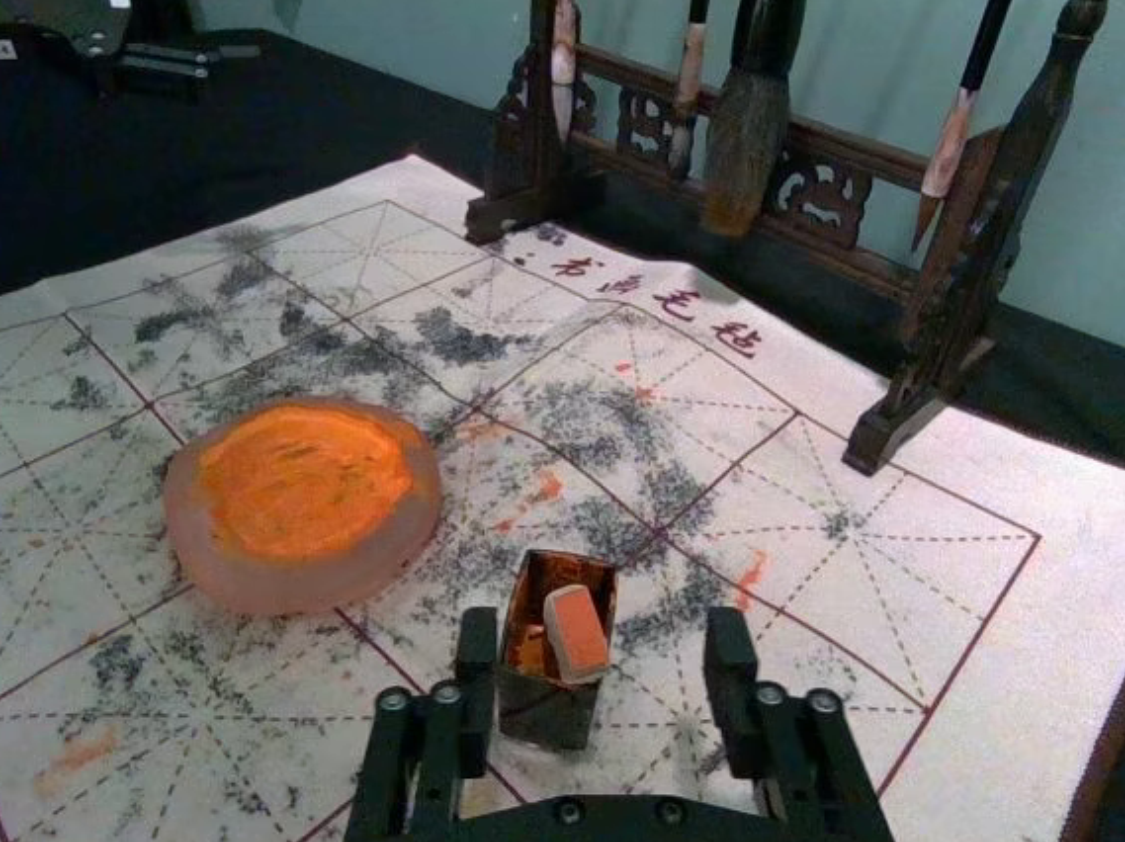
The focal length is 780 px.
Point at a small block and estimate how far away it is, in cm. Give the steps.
Pixel: (574, 629)
Opposite edges: (561, 589), (590, 680)
Apparent size = sqrt((590 - 561)**2 + (680 - 589)**2) = 96 px
Physical size ~ 2.1 cm
Depth = focal length * physical size / apparent size = 780 * 2.1 / 96 = 17.1 cm
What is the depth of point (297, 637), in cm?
24.5
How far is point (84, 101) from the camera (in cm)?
60.9
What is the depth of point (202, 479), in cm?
27.8
